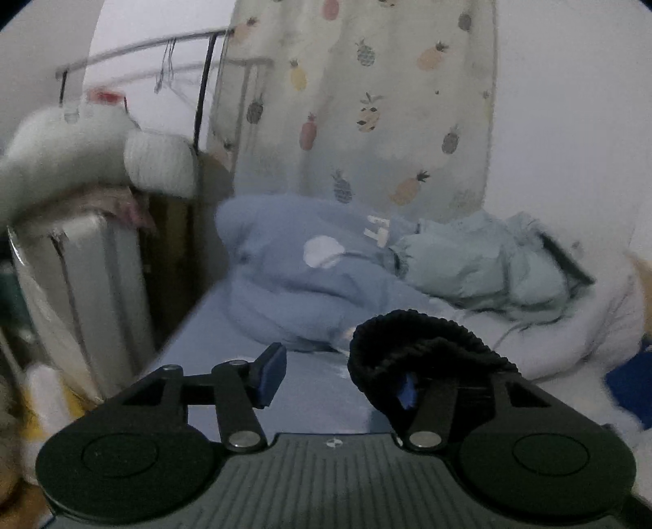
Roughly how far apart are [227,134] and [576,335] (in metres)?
1.335

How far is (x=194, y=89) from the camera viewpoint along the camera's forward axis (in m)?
0.904

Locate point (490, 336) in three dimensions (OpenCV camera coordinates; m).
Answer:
(0.346, 0.138, 0.612)

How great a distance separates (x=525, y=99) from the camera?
84.1cm

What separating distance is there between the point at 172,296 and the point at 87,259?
1.414 ft

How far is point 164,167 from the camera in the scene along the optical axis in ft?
2.133

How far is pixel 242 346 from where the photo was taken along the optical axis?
634 millimetres

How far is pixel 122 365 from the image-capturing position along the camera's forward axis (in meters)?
0.690

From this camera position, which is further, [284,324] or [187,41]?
[187,41]

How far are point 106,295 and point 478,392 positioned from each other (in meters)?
0.834

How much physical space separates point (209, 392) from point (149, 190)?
0.779 meters

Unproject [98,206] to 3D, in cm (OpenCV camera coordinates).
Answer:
(-57.1, -16.6, 54.5)

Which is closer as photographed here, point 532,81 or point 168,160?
point 168,160

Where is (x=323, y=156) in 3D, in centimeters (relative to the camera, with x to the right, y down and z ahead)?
(-4.7, -43.1, 103.4)

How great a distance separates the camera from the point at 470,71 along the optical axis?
2.764ft

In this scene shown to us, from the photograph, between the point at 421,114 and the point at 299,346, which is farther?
the point at 421,114

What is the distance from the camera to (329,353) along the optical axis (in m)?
0.660

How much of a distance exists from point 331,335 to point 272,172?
70.5 centimetres

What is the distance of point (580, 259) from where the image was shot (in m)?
0.612

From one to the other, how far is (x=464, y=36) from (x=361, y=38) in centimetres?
38.9

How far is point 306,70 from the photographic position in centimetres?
90.9
